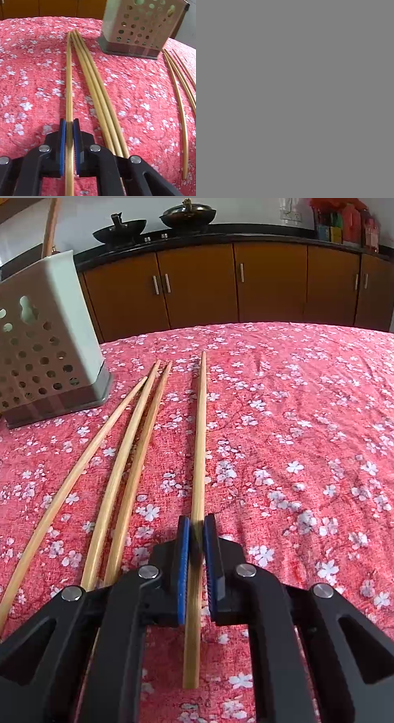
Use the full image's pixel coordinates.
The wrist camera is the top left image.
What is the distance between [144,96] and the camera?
0.580 ft

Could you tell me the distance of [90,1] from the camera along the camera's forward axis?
1029mm

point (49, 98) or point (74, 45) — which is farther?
point (74, 45)

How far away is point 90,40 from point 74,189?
0.232m

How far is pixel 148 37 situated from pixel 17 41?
9.25 inches

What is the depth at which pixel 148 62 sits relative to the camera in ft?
0.768

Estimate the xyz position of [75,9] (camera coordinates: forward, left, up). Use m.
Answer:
(1.059, 0.173, 0.862)

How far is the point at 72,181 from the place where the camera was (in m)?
0.094

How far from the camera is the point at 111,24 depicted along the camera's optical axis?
0.584 ft

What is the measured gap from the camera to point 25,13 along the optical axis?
916 millimetres

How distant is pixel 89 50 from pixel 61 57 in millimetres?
53

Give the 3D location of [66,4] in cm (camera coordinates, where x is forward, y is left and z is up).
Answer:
(99.3, 25.5, 87.8)

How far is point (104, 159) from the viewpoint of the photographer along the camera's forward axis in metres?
0.069

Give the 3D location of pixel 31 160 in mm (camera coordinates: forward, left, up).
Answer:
(60, 35, -36)

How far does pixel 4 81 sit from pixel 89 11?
1295mm

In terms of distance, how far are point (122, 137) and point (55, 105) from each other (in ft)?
0.258

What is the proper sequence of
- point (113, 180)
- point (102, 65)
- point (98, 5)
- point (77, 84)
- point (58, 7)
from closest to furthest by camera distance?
point (113, 180)
point (77, 84)
point (102, 65)
point (58, 7)
point (98, 5)

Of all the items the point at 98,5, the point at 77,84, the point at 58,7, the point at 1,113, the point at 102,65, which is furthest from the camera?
the point at 98,5

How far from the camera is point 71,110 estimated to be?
0.440 feet

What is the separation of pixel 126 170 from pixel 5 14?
4.708ft

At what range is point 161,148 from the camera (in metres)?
0.137

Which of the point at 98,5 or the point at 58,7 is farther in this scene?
the point at 98,5

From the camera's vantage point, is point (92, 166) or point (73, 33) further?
point (73, 33)
